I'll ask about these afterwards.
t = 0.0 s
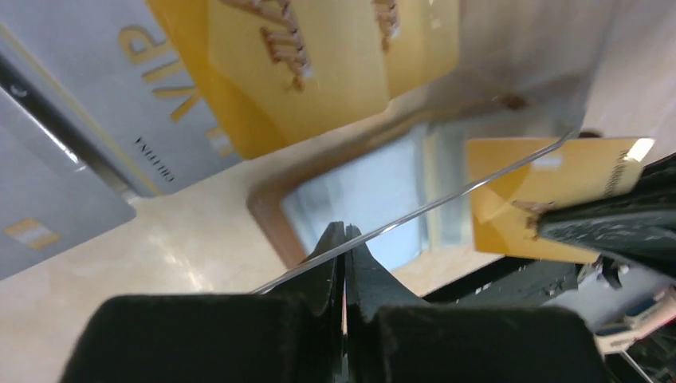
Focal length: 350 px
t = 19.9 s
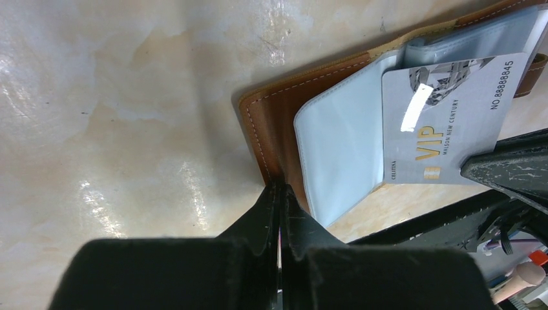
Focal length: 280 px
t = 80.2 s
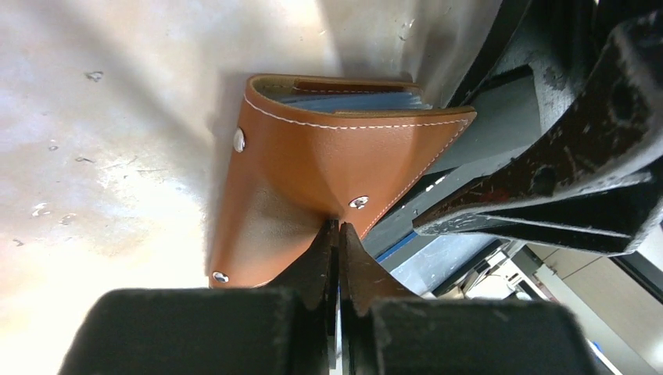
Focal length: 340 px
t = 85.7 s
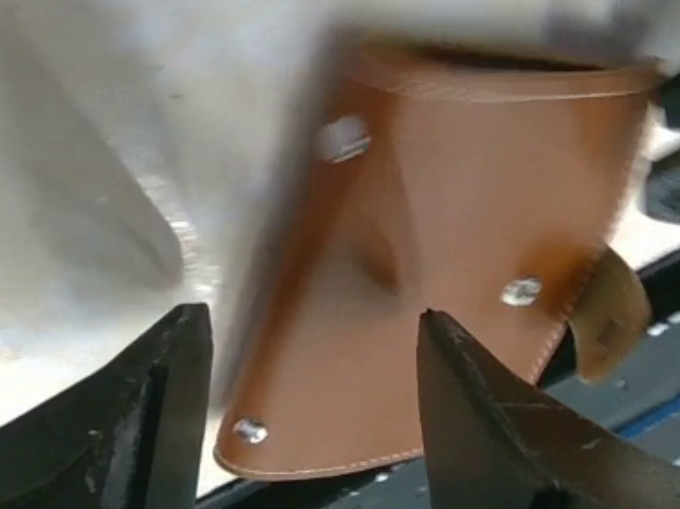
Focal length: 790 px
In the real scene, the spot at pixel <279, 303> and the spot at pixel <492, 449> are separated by 3 inches, point to point.
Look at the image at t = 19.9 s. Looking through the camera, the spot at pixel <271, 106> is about 5 inches away.
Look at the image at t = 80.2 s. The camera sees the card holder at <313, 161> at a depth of 4 inches.
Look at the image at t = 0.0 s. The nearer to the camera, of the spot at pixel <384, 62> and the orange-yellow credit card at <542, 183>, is the spot at pixel <384, 62>.
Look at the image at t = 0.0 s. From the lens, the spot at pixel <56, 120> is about 4 inches away.
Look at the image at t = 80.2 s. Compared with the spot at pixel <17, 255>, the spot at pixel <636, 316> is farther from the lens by 139 inches.
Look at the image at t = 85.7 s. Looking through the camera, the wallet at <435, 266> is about 6 inches away.
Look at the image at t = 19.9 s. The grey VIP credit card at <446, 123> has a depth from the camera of 6 inches.
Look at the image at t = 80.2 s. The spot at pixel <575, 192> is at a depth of 3 inches.
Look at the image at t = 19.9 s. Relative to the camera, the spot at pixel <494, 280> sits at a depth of 25 inches.
